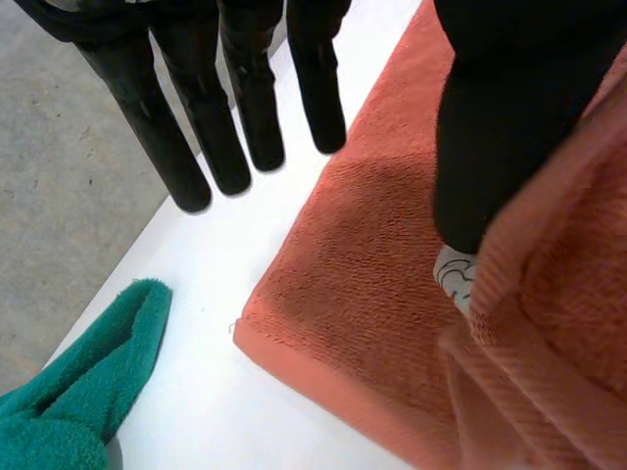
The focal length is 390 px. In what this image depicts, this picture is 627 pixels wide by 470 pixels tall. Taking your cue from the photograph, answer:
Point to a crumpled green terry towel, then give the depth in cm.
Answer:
[78,392], 25.6 cm

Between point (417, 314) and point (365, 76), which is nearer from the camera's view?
point (417, 314)

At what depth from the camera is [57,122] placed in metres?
0.528

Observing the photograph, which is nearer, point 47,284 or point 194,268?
point 194,268

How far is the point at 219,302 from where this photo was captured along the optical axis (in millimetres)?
261

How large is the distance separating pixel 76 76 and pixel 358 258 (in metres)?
0.552

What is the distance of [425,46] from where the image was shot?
0.817ft

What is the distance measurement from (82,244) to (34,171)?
0.117 meters

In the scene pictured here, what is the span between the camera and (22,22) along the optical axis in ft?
1.619

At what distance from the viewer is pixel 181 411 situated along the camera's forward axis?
218 mm

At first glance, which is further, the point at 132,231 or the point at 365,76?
the point at 132,231

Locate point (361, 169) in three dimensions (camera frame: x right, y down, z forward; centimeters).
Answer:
(2.7, -3.9, 21.7)

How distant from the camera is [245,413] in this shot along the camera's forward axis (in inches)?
7.09

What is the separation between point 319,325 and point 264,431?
5.2cm

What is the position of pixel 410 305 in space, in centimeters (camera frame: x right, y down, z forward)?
(3.6, 2.5, 14.5)

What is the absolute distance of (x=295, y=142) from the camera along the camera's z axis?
33.2 cm

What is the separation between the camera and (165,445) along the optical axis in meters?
0.211

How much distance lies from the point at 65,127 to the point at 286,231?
46.1 centimetres
